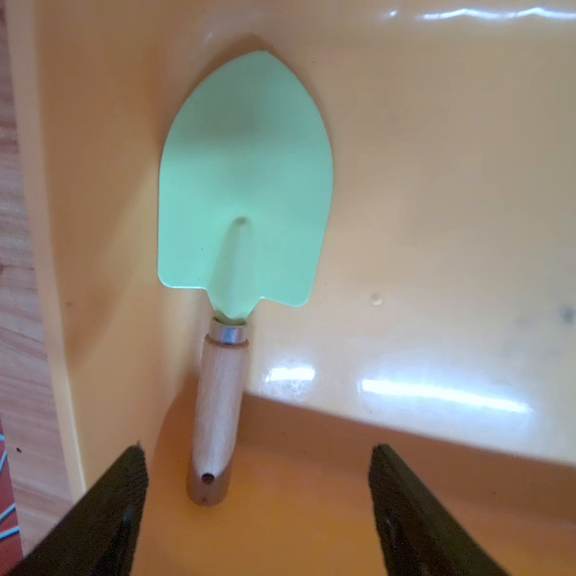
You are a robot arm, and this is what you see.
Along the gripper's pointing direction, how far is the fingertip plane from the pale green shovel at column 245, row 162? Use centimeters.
7.5

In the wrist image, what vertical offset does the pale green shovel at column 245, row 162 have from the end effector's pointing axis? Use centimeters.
up 6.8

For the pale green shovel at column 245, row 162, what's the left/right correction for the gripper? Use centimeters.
left 0.4

